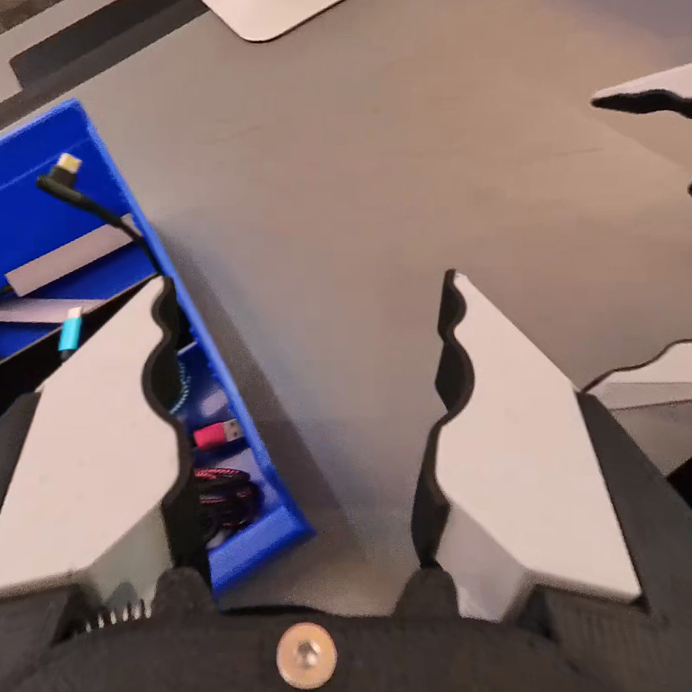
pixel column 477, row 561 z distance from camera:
0.07 m
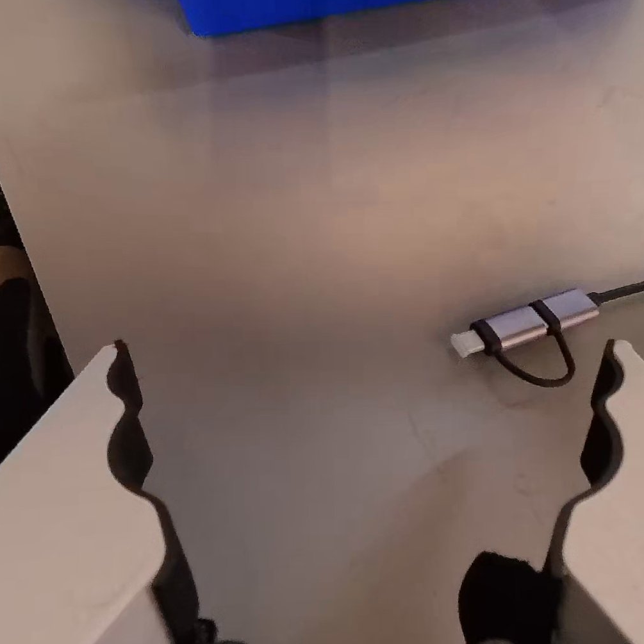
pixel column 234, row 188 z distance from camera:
0.22 m
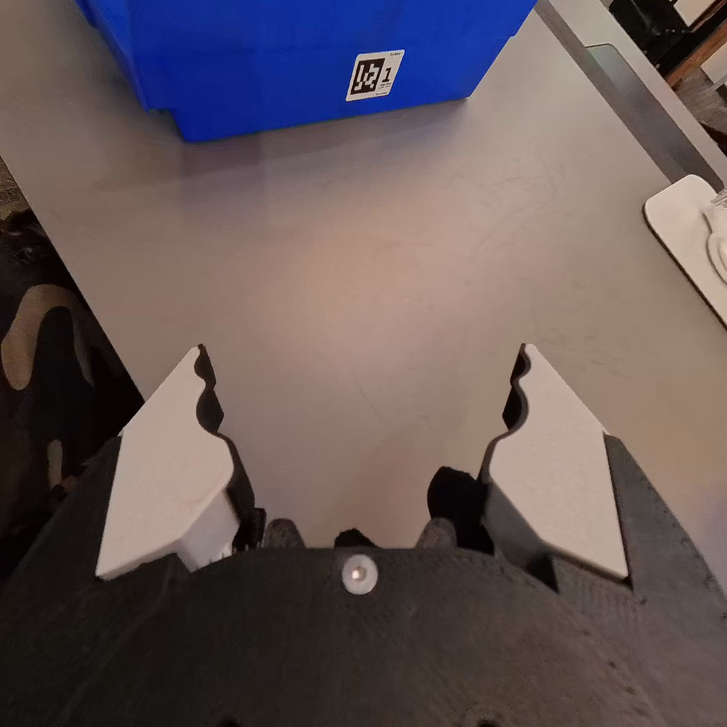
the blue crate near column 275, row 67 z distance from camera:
0.17 m
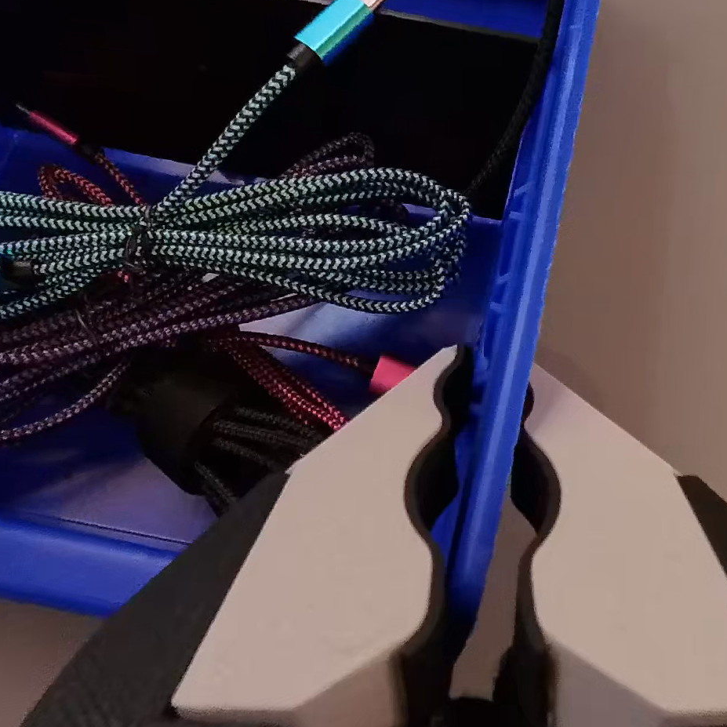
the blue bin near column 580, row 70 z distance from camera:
0.12 m
